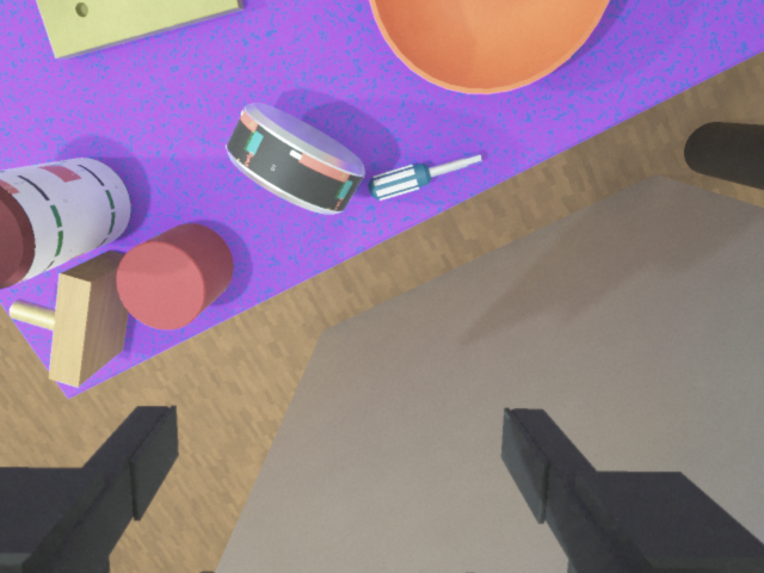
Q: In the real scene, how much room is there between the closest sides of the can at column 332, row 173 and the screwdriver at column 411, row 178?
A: 14 millimeters
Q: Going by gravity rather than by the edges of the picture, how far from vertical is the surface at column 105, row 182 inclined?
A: 0 degrees
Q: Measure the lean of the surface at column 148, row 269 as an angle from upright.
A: 90 degrees
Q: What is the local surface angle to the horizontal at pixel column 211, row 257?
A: 90 degrees
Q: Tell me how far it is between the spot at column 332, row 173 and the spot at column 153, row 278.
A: 144 millimeters
